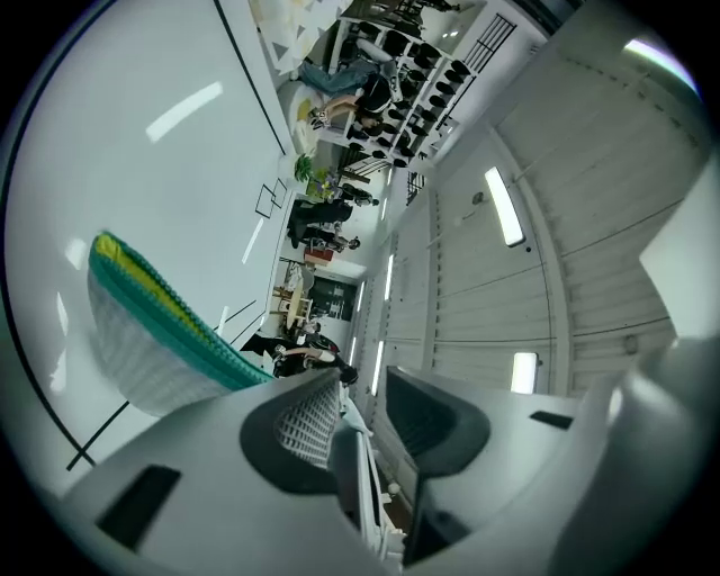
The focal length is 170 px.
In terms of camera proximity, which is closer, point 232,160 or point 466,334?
point 232,160

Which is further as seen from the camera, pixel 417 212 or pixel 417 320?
pixel 417 212

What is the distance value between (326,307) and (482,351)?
413.6 cm

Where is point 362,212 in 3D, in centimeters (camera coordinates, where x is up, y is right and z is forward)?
(230.1, 5.4, 500.7)

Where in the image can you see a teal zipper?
(170,300)

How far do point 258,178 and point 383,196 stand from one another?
18.418 ft

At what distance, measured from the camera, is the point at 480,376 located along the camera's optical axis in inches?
64.36

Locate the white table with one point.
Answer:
[124,156]

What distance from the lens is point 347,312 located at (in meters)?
5.07

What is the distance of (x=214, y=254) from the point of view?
0.24m

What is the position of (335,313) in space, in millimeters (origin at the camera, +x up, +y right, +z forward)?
(-813, -758, 5029)

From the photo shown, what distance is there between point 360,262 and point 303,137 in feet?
11.92

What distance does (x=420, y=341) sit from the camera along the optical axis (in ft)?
9.85

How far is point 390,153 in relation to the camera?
256.9cm

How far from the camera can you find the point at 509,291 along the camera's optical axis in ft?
5.21

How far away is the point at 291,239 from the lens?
2.06m

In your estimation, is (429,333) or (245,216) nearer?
(245,216)

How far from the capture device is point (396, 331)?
399.9cm

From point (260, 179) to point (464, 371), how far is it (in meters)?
2.62

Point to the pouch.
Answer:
(142,339)
